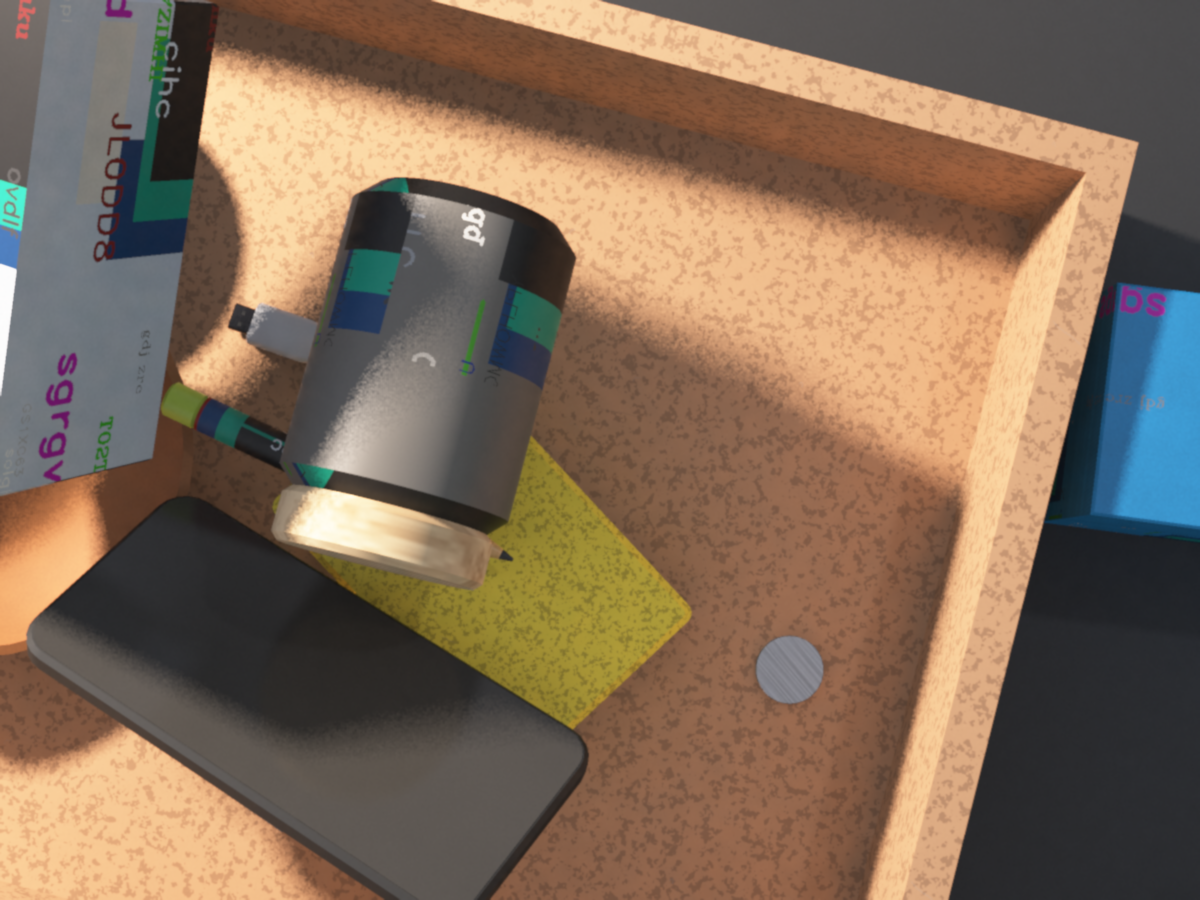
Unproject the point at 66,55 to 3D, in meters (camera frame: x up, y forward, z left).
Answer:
(0.092, 0.471, 0.125)

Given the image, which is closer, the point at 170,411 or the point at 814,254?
the point at 170,411

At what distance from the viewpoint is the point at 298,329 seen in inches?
24.18

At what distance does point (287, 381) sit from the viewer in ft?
2.037

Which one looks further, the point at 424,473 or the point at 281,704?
the point at 281,704

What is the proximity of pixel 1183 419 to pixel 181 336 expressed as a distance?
29.9cm

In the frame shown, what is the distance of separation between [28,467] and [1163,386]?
30.5 cm

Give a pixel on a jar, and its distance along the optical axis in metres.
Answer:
(423, 380), 0.515 metres

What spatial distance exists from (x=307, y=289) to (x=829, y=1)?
0.186m

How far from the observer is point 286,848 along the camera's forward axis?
2.006 ft

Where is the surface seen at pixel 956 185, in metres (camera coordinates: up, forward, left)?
(0.080, 0.606, -0.107)

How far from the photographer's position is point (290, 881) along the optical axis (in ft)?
2.003

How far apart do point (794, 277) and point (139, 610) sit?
221 mm

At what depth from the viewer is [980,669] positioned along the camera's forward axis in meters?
0.544

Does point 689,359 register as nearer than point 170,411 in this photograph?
No

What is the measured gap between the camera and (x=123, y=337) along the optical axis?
52.1cm

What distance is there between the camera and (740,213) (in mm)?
625

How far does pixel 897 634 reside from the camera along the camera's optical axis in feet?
2.021

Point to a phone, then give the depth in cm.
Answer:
(310,705), 55.0 cm
